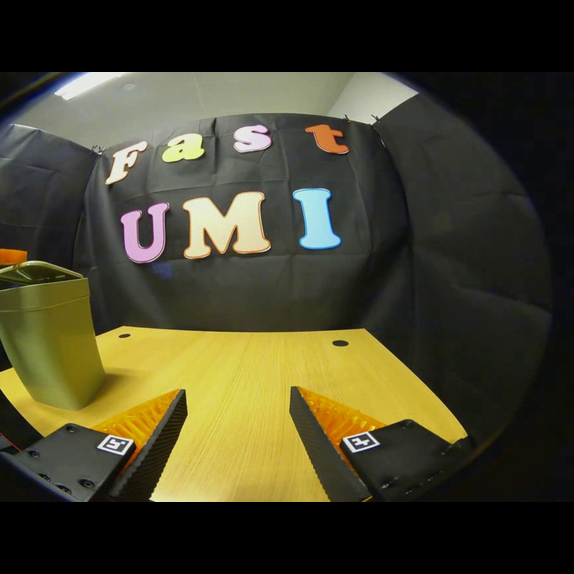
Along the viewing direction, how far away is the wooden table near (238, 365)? Roughly 18.5 inches
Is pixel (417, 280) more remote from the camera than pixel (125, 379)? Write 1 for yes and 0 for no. 1
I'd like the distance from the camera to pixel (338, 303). Roughly 31.8 inches
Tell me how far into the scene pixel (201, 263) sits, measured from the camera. Roughly 32.2 inches
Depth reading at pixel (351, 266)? Roughly 31.0 inches
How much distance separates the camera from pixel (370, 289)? Roughly 31.7 inches
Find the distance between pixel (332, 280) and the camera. Roughly 31.4 inches
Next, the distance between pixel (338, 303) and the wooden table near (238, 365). Roughly 18.8 inches
